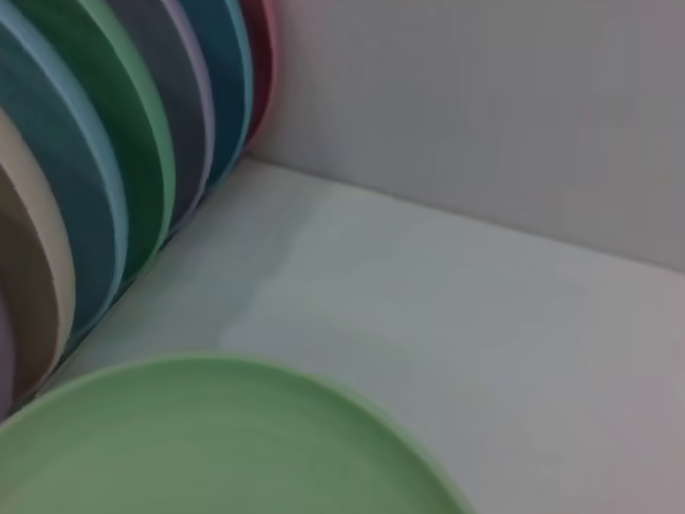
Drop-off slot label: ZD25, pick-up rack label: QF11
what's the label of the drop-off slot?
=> Slot ZD25
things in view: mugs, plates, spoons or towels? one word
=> Plates
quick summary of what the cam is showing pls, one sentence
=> A row of differently coloured plates stands along the left, with a light green plate in the foreground on a white surface next to a plain pale wall.
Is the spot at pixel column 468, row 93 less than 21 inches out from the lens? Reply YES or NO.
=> YES
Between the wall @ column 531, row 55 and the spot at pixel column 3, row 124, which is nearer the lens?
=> The spot at pixel column 3, row 124
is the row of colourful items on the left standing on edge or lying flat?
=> Standing on edge
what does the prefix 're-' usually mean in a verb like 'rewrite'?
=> It usually means to do something again.
